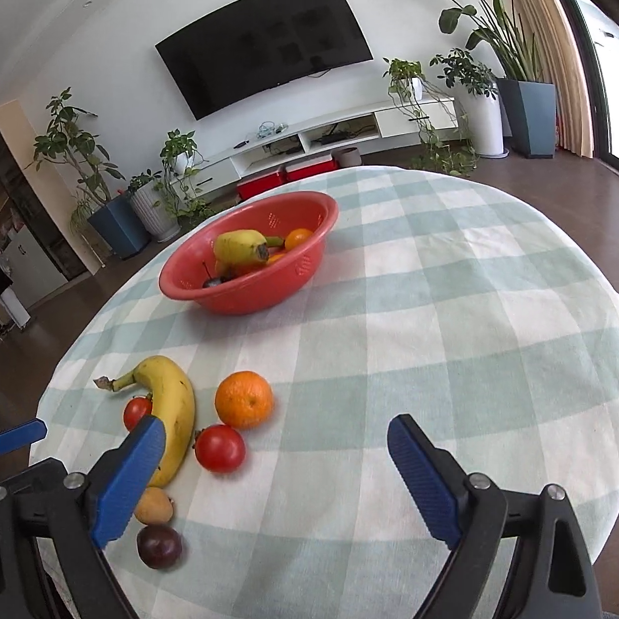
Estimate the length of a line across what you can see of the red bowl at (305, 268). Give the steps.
Actual size ≈ 16.0 cm
Edges: (168, 297), (337, 217)
Size in pixels = √((337 − 168)² + (297 − 217)²) = 187 px
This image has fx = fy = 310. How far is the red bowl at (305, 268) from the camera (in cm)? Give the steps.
Depth = focal length × actual size / size in pixels = 310 × 16.0 / 187 = 26.5 cm
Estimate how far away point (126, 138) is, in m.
1.895
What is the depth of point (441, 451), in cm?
7.9
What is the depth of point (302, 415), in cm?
18.8
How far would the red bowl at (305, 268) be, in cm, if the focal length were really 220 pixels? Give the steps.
Depth = focal length × actual size / size in pixels = 220 × 16.0 / 187 = 18.8 cm
